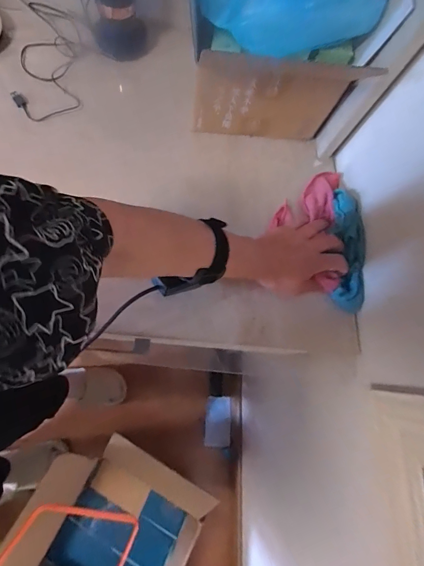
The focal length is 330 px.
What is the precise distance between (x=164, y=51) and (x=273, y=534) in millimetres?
1094

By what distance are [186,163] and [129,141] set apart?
0.10 metres

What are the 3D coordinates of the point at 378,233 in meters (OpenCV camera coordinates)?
(0.207, -0.072, 0.435)

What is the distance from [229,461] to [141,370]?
0.37 m

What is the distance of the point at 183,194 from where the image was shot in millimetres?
487

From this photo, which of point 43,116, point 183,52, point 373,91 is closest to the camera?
point 373,91

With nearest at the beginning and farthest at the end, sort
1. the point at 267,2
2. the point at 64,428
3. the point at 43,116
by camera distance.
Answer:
the point at 267,2 < the point at 43,116 < the point at 64,428

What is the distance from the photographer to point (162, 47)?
53.5 cm

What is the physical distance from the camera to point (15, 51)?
1.598 ft

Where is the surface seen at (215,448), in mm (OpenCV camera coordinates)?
(-4, 473, 1120)

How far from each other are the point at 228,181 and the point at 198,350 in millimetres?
759

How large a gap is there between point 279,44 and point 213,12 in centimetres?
8.5

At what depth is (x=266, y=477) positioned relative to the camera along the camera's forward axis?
3.015ft

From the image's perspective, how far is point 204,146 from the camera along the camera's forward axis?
0.51 metres

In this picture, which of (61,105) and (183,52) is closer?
(61,105)

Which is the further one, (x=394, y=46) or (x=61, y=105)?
(x=61, y=105)

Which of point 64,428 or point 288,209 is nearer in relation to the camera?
point 288,209

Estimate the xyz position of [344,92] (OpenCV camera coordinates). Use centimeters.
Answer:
(18.1, -26.8, 42.8)

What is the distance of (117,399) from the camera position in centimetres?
110.4

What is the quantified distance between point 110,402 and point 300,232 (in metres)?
0.89

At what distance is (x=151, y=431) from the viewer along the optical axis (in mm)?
1145

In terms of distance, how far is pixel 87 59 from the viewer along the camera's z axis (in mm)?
494

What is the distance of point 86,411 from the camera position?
1073mm
